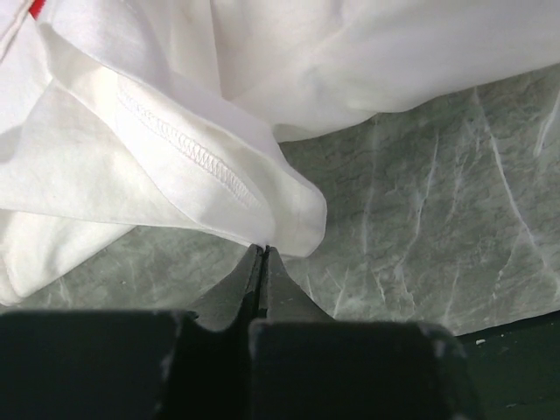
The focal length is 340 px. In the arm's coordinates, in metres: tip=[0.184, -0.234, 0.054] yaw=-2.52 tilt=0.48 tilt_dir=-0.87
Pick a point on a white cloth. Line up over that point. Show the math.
White cloth: at (143, 107)
Where the gripper would land: (272, 211)
Gap right in the image ≈ -0.043 m
Gap up in the image ≈ 0.062 m
Image right, in the arm's axes = (cos(yaw), sin(yaw)) = (cos(-2.52), sin(-2.52)) = (-0.813, -0.582)
Image up, in the arm's axes = (-sin(yaw), cos(yaw)) = (0.582, -0.813)
Move = gap right * image right + gap up * image up = -0.043 * (-0.813, -0.582) + 0.062 * (0.582, -0.813) = (0.071, -0.025) m
Target = tip + move = (0.184, -0.234) + (0.071, -0.025) = (0.255, -0.259) m
Distance to move = sqrt(0.071^2 + (-0.025)^2) = 0.075 m
Lined up to begin with (within 0.02 m)? 0.075 >= 0.02, so no
